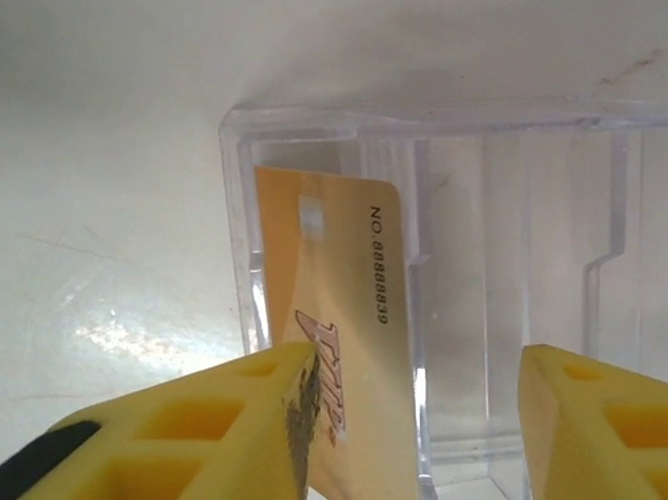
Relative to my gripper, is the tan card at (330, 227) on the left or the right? Left
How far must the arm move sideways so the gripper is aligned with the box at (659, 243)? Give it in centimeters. Right by 6.9cm
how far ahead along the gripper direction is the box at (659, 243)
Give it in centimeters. Approximately 5.9cm
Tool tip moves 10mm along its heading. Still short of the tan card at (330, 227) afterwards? Yes
